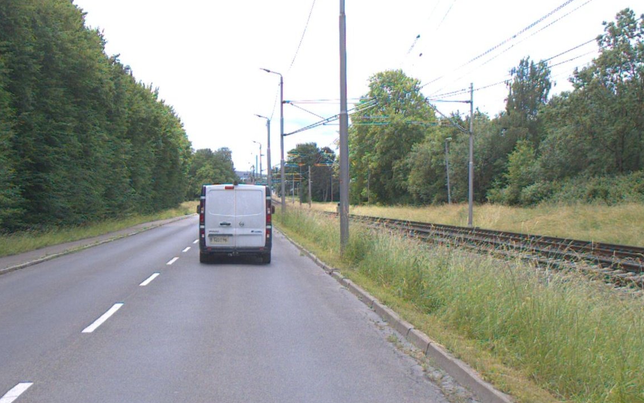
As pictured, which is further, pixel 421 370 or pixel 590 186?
pixel 590 186

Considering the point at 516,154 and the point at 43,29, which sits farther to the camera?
the point at 516,154

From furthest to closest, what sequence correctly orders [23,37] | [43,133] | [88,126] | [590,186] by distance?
1. [590,186]
2. [88,126]
3. [43,133]
4. [23,37]

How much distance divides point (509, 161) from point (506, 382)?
7285 cm

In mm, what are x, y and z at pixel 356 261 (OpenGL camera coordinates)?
(787, -1307, -20894)

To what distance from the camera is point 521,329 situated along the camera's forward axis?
8962 mm

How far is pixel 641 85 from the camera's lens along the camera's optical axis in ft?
232

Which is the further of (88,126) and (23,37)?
(88,126)

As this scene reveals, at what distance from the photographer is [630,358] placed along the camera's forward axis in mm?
6911

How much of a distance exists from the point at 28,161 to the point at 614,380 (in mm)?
35698

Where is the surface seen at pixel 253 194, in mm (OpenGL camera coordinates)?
(-1662, 168, -22213)

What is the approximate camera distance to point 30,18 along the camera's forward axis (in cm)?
3454

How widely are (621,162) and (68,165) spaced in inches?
1681

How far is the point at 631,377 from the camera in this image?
6.52 metres

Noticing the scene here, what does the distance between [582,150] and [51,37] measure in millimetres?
48790

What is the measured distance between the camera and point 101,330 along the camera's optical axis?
10346 millimetres

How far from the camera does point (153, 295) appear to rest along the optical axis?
14.2m

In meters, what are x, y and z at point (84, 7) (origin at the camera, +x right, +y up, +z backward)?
(-11.53, 8.98, -43.67)

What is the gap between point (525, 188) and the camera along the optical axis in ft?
246

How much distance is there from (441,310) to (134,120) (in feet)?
216

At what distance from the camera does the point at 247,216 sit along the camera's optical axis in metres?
22.1

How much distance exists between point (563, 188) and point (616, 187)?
7.38m

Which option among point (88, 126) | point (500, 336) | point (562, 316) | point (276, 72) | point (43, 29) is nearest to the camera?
point (562, 316)
